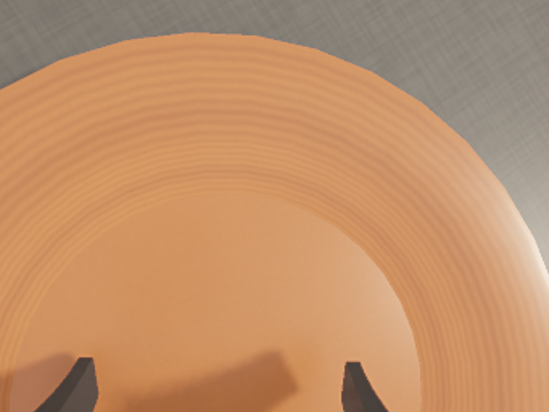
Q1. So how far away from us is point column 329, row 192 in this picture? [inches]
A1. The range from the camera to point column 329, row 192 is 6.7 inches.

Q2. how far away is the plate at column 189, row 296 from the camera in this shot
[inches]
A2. The camera is separated from the plate at column 189, row 296 by 6.1 inches.

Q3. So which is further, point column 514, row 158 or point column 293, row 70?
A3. Between point column 514, row 158 and point column 293, row 70, the more distant from the lens is point column 514, row 158.

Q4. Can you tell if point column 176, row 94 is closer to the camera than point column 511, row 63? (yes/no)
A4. Yes.

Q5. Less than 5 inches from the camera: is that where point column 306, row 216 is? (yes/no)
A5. No.

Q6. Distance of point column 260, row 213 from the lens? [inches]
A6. The z-distance from the camera to point column 260, row 213 is 6.5 inches.

